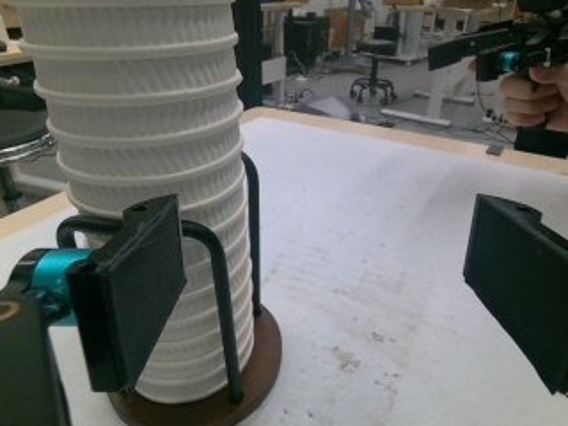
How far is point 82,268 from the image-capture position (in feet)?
0.218

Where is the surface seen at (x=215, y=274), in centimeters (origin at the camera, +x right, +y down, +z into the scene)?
(-2.9, 2.6, 16.5)

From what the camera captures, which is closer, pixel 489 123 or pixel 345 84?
pixel 489 123

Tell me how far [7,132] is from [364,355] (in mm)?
1071

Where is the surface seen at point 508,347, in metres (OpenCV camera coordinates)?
(0.151, 0.090, 0.254)

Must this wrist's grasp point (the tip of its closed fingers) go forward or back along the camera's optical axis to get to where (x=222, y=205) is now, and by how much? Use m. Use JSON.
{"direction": "forward", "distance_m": 0.054}

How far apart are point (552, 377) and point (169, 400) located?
0.189 metres

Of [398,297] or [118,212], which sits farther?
[398,297]

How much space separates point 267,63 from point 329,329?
8.593 feet

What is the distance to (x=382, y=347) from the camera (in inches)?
10.07

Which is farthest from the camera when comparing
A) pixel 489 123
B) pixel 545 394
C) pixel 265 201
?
pixel 489 123

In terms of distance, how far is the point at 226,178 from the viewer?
16.4cm

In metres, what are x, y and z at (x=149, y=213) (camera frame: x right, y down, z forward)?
(-0.031, 0.000, 0.089)

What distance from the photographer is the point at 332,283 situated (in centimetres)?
31.0

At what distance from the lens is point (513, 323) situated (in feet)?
0.271

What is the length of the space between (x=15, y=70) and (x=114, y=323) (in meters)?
2.095

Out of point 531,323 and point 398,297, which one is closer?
point 531,323

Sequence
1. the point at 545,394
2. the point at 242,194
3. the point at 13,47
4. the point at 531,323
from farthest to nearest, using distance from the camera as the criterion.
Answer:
the point at 13,47 > the point at 545,394 > the point at 242,194 > the point at 531,323

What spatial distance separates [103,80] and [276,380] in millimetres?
189

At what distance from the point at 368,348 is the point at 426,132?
2597mm

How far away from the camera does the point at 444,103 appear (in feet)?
10.345

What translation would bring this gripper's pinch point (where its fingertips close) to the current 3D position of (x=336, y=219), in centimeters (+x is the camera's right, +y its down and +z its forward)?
(4.2, -0.1, 28.2)

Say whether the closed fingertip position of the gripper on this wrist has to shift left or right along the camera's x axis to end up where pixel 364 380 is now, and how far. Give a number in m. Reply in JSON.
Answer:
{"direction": "right", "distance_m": 0.038}

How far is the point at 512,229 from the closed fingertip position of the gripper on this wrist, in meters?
0.049

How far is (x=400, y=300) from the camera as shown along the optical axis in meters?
0.292

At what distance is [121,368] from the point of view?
7.0 cm

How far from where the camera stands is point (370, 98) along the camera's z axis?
3.295 metres
